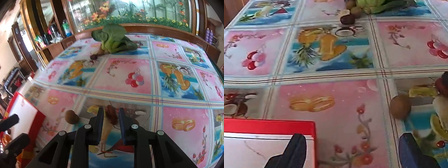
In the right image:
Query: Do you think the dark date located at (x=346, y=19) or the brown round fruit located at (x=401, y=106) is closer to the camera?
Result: Looks like the brown round fruit.
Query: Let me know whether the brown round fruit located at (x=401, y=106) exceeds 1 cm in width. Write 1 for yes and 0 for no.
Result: 1
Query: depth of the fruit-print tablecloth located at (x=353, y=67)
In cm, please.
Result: The fruit-print tablecloth located at (x=353, y=67) sits about 26.7 cm away.
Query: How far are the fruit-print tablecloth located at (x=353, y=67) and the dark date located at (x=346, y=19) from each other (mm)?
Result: Close to 112 mm.
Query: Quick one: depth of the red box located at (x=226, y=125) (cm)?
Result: Estimated at 17.6 cm.
